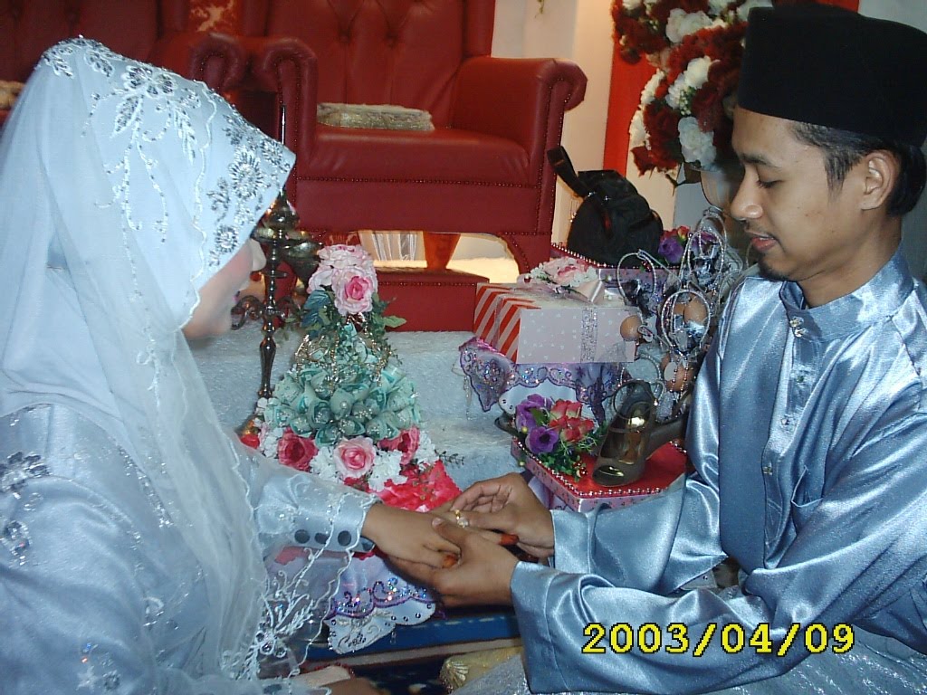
For my depth test, please say which of the black bag @ [606, 214] and the flower bouquet on tray @ [354, 433] is the farther object.
A. the flower bouquet on tray
B. the black bag
B

How long is the flower bouquet on tray @ [354, 433] please?
A. 0.5 meters
B. 1.1 meters
A

